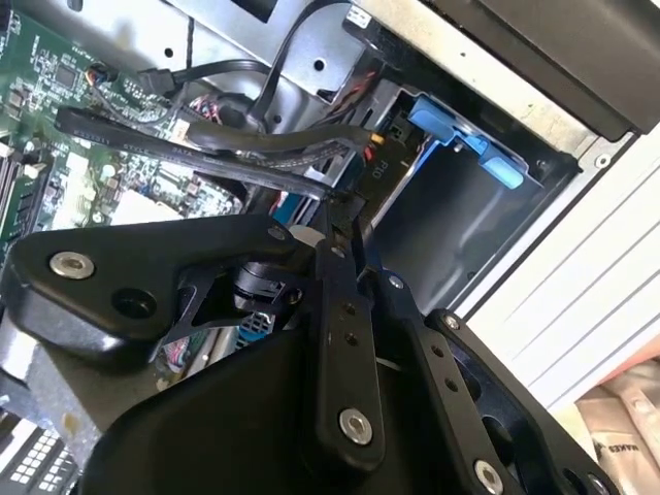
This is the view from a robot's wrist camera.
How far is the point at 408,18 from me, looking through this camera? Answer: Roughly 0.118 m from the viewpoint.
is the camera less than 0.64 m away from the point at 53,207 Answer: Yes.
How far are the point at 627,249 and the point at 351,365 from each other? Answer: My estimate is 0.362 m.
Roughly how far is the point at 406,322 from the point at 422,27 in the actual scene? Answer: My estimate is 0.086 m.
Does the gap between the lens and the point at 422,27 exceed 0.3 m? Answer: No.
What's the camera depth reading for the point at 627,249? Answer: That's 0.340 m.
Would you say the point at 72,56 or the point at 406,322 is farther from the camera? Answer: The point at 72,56 lies farther out.
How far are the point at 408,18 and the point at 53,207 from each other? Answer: It comes to 0.299 m.
